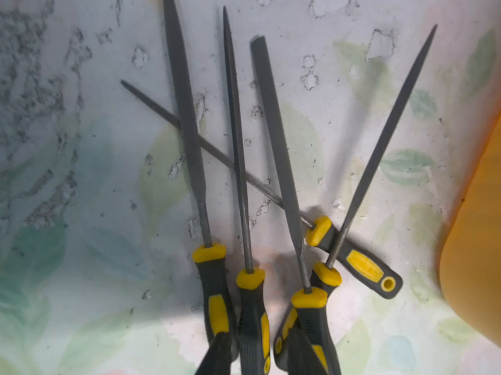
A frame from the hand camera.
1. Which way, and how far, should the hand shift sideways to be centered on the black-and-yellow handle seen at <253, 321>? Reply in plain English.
Laterally, the black-and-yellow handle seen at <253, 321> lies away from the gripper tips by 0.3 cm to the left.
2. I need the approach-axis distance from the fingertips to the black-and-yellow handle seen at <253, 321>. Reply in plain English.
Along the gripper's pointing direction, the black-and-yellow handle seen at <253, 321> lies ahead of the fingertips by 1.6 cm.
